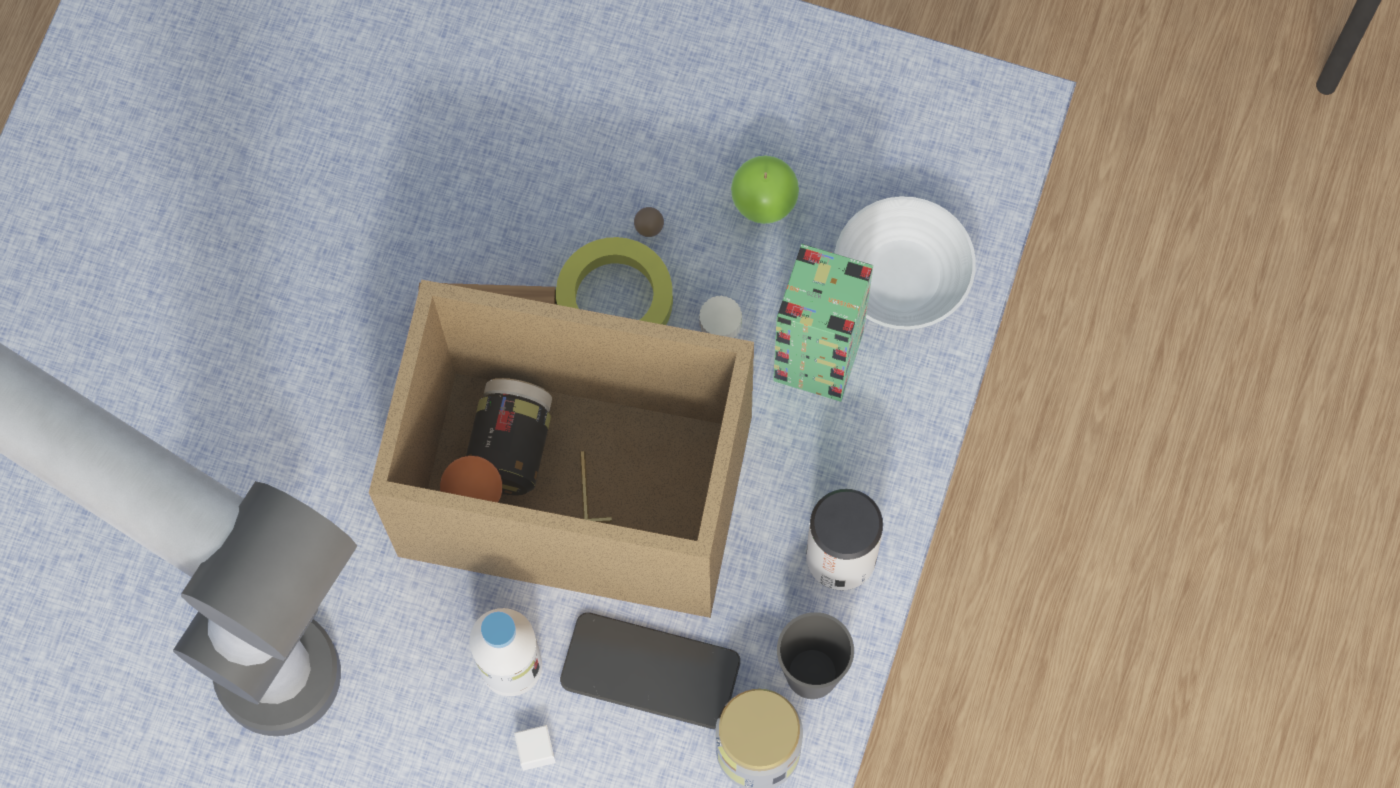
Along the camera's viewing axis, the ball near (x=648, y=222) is 9 feet out.
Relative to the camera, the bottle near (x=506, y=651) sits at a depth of 8 feet.
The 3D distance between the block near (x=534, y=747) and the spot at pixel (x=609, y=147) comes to 2 feet.
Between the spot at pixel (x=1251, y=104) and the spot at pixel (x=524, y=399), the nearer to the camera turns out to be the spot at pixel (x=524, y=399).
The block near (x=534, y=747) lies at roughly 8 feet from the camera.
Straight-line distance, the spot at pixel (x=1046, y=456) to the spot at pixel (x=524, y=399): 4 feet.
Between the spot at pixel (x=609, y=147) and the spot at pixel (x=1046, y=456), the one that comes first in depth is the spot at pixel (x=609, y=147).
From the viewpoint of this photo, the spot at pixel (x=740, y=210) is 9 feet away.
